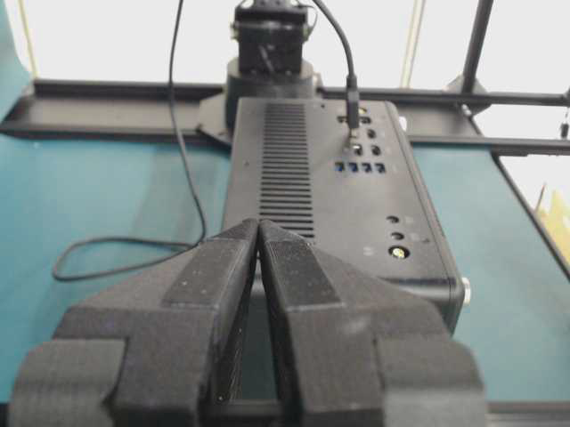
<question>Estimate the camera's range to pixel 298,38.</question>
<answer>The photo places pixel 298,38 at a depth of 72.7 cm.</answer>
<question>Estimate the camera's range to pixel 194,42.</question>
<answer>The camera is separated from pixel 194,42 by 158.1 cm.</answer>
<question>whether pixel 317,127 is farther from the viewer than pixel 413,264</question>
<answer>Yes.</answer>
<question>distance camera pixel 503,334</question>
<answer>In this image, the depth of pixel 503,334 is roughly 52.1 cm.</answer>
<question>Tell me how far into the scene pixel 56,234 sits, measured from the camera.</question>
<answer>The z-distance from the camera to pixel 56,234 is 62.1 cm.</answer>
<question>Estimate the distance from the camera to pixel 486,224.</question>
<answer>Relative to the camera, pixel 486,224 sits at a depth of 66.8 cm.</answer>
